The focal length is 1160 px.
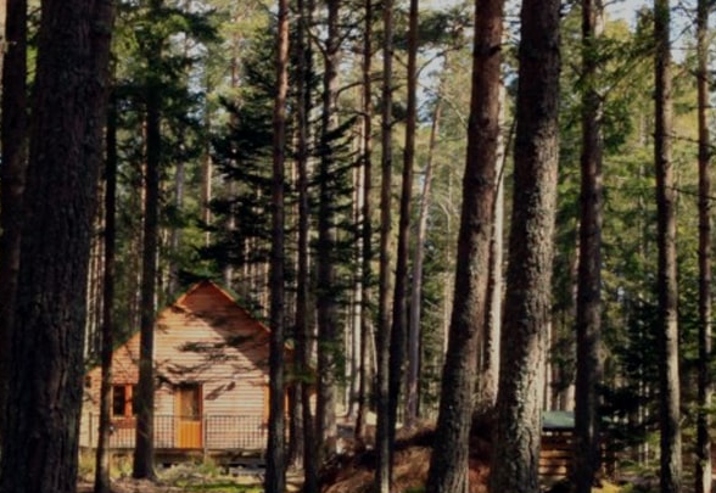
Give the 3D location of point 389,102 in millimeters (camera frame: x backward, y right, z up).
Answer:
(-25122, 603, 2985)

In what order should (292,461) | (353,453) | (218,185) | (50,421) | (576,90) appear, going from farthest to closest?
1. (218,185)
2. (292,461)
3. (353,453)
4. (576,90)
5. (50,421)

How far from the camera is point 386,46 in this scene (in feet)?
81.9

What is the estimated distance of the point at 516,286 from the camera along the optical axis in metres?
11.5

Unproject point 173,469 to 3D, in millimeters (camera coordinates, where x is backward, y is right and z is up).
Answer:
(-34137, -5514, -6670)

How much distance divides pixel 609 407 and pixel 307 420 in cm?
722

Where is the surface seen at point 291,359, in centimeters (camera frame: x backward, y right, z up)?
(-3086, -177, -302)

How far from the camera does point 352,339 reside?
195 ft

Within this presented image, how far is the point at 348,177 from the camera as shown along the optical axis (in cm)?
3650

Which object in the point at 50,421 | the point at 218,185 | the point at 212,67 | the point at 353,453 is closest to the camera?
the point at 50,421

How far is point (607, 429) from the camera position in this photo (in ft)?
97.1

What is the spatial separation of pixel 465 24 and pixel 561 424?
11193mm

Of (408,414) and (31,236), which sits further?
(408,414)

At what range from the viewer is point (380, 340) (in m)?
27.4

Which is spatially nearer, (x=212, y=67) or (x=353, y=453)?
(x=353, y=453)

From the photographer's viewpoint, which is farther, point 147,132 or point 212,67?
point 212,67

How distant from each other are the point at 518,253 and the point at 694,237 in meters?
36.6

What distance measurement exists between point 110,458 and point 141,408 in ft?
6.72

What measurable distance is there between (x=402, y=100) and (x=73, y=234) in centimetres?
3927

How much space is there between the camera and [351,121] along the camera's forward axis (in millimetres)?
29411

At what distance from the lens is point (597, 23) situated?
21749 millimetres

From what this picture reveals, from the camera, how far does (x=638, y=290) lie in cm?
4801

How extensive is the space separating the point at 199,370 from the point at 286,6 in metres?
18.4
